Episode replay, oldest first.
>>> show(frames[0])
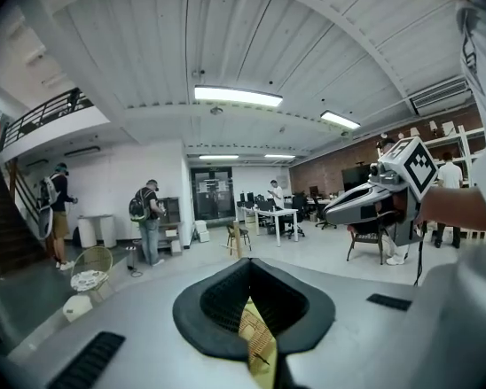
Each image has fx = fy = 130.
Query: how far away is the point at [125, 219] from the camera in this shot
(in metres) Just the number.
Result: 2.61
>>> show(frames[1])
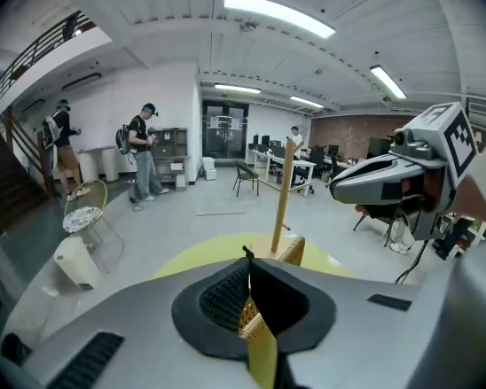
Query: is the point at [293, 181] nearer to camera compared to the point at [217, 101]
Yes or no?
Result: yes
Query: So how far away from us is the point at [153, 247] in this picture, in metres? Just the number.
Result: 1.26
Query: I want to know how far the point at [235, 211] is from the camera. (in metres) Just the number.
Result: 2.10
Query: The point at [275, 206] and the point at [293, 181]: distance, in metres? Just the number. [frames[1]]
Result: 1.52
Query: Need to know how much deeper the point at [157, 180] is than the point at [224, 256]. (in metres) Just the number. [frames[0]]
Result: 0.38
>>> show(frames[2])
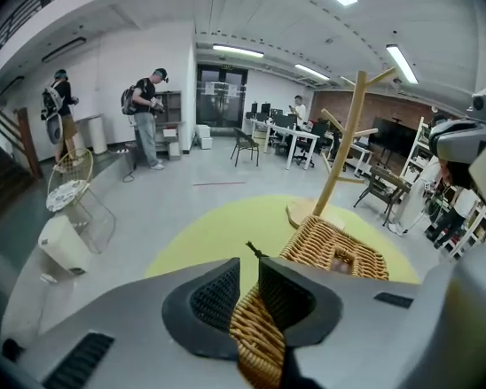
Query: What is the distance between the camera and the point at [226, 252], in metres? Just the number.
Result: 0.23
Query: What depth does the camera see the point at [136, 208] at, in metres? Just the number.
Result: 1.26
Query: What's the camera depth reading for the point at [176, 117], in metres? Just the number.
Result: 2.23
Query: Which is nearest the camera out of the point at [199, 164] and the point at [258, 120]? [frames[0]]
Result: point at [258, 120]
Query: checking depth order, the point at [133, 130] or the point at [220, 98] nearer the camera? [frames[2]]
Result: point at [133, 130]
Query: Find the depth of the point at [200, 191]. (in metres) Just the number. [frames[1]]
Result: 2.76
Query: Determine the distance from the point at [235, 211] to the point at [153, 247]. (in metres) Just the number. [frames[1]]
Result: 1.24
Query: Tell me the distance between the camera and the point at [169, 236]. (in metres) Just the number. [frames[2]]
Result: 1.06
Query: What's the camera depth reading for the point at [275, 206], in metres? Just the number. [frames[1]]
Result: 2.33
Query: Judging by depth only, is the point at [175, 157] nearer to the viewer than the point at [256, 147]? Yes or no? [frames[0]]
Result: yes
